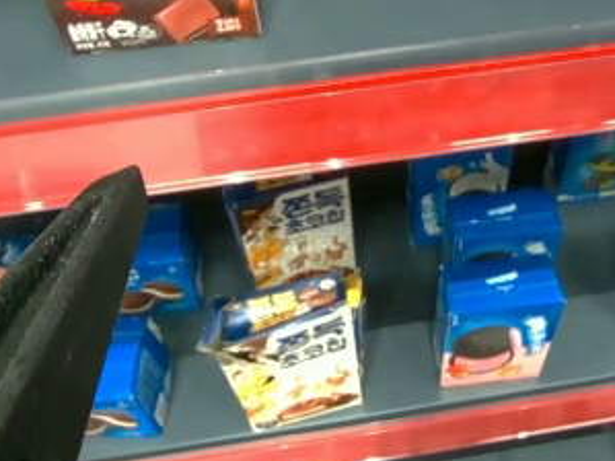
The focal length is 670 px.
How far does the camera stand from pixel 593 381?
0.617 meters

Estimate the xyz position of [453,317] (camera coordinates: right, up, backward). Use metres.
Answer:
(0.118, -0.070, -0.531)

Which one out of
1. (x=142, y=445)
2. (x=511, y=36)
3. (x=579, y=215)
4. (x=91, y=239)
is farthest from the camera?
(x=579, y=215)

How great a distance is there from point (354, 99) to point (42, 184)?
14.5 cm

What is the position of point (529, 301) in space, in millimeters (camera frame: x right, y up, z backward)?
(177, -56, -523)

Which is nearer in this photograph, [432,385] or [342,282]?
[342,282]

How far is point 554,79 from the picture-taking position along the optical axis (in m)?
0.293

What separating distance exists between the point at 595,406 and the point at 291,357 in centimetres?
31.3

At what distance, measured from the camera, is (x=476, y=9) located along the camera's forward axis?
306 mm

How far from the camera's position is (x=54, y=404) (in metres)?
0.090

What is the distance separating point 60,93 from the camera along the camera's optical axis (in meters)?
0.297

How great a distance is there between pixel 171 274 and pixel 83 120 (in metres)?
0.372

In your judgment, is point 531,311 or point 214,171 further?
point 531,311

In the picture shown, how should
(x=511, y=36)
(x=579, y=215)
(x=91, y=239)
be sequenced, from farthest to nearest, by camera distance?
1. (x=579, y=215)
2. (x=511, y=36)
3. (x=91, y=239)

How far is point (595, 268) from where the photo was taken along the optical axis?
2.250 feet

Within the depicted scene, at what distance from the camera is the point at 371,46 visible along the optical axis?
297 millimetres

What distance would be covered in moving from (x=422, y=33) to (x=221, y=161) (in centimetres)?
10.8

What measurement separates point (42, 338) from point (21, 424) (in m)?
0.011

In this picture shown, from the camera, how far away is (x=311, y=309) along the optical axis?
0.508m

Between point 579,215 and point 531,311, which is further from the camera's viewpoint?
point 579,215

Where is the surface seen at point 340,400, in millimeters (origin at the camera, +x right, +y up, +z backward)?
(30, -151, -595)

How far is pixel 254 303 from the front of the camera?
52.2cm

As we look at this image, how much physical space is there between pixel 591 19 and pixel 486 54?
0.052 m
